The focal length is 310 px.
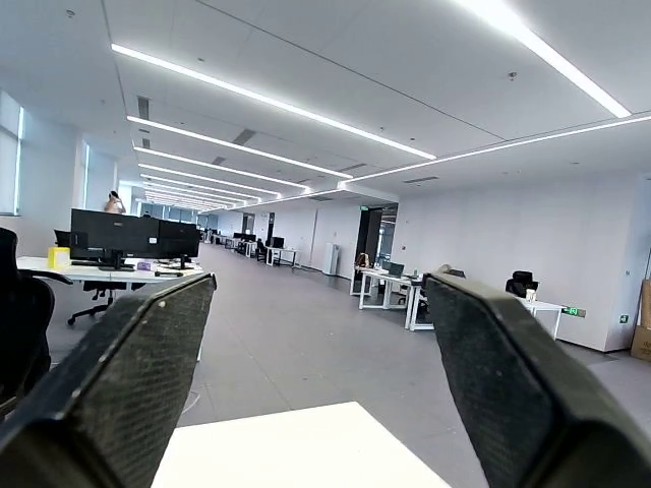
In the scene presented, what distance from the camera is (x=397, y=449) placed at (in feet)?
2.152

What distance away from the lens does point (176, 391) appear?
79 mm

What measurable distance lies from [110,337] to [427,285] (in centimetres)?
8.3

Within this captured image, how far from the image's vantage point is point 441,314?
0.287ft

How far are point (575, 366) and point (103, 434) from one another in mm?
84

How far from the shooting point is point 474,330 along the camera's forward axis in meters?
0.071

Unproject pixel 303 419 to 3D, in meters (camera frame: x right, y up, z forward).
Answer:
(-0.043, -0.365, 0.726)

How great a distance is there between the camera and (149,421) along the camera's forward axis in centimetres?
6.7

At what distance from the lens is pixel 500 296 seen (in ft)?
0.232

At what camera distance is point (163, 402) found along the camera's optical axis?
2.85 inches

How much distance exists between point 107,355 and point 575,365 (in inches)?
3.33

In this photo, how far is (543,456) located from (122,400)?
0.076m

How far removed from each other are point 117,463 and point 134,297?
33mm

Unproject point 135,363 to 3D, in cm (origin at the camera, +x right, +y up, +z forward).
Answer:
(-3.8, -2.0, 6.3)

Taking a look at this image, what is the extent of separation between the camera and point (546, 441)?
0.167 ft

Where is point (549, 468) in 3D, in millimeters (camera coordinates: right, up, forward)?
(39, -35, 52)

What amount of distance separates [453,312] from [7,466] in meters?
0.090

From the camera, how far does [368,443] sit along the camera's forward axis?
665mm
